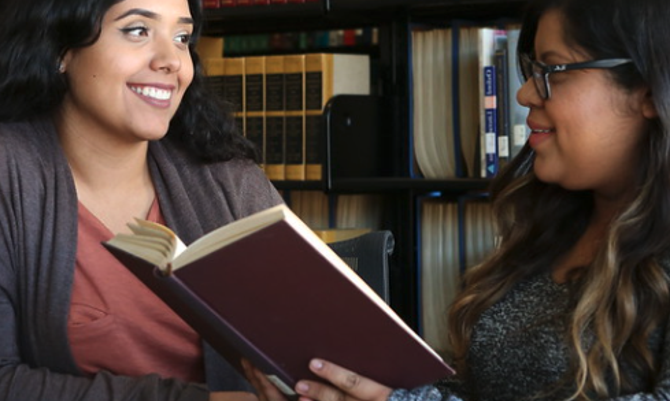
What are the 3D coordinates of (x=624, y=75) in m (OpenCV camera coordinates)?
(0.30, -0.13, 1.53)

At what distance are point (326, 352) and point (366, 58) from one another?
174 cm

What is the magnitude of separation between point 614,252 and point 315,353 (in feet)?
1.06

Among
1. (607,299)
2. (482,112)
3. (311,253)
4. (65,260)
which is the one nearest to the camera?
(311,253)

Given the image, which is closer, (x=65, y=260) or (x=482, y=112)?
(x=65, y=260)

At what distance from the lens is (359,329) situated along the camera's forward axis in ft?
4.37

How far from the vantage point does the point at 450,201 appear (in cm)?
298

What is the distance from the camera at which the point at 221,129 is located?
6.88 ft

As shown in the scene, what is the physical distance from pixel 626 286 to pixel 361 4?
155 cm

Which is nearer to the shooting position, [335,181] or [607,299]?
[607,299]

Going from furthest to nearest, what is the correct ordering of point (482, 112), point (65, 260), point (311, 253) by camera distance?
point (482, 112) → point (65, 260) → point (311, 253)

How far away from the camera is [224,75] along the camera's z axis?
313cm

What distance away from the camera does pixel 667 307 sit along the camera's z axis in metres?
1.43

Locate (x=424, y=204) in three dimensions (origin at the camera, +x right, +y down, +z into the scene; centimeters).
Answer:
(18, 1, 302)

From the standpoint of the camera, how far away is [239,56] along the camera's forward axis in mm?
3275

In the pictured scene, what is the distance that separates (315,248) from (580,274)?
1.52ft

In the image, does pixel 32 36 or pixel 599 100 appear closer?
pixel 599 100

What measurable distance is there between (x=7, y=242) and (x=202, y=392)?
34 cm

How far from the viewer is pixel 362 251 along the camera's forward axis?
6.72 ft

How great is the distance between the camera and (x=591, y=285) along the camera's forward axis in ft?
4.90

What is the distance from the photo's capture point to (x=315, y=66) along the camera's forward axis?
3.01m

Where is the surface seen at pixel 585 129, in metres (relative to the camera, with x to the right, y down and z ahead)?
(0.27, -0.08, 1.56)

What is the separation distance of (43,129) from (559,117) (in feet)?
2.37
